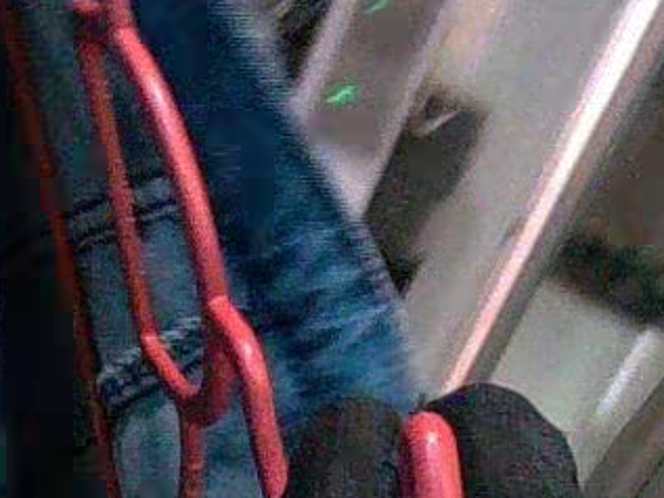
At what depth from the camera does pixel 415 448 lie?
7.7 centimetres

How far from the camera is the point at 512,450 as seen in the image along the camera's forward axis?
7.7cm

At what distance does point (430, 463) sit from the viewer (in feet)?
0.25

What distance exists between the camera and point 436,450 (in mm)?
76

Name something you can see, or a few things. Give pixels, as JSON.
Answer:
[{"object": "hanger", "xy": [141, 222]}]
